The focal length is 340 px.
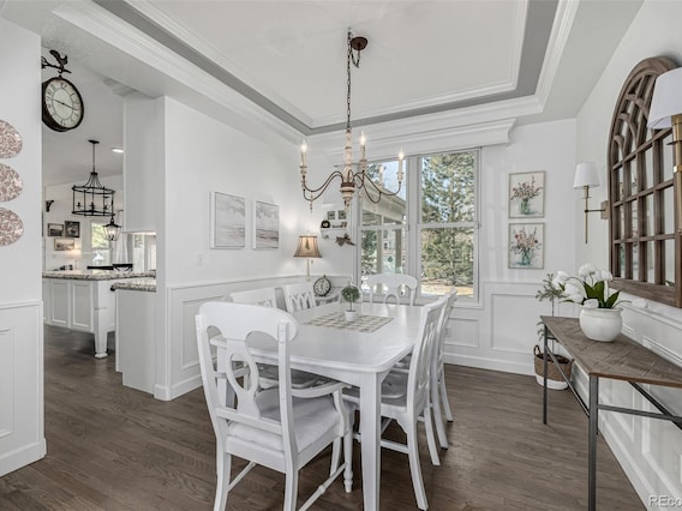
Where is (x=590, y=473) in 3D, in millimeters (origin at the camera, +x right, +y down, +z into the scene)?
(1004, 878, 1364)

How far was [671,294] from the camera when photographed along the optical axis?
144 centimetres

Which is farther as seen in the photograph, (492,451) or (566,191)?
(566,191)

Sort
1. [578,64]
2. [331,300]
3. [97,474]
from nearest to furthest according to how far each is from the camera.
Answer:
[97,474], [578,64], [331,300]

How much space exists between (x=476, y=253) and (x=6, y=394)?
4036 millimetres

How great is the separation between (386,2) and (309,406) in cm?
244

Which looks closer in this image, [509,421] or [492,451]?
[492,451]

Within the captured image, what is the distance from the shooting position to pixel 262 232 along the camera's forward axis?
4152mm

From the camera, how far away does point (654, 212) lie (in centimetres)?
163

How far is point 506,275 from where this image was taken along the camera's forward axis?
12.2 feet

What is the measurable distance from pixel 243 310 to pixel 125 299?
2.53 metres

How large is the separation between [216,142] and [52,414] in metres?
2.74

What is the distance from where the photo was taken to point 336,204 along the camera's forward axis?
15.4 feet

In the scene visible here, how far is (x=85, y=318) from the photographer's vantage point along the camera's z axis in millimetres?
4301

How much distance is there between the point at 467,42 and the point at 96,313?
4.87 metres

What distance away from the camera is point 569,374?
3.07 m

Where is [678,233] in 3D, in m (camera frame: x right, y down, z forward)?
(1.38, -0.09, 1.38)

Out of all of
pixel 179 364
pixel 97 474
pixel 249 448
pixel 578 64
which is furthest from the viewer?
pixel 179 364

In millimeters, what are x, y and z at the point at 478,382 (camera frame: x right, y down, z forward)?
(1349, 1242, 3324)

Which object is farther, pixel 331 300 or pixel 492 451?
pixel 331 300

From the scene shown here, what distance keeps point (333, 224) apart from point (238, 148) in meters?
1.58

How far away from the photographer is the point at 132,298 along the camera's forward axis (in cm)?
319

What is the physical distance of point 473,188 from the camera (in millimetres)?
3895
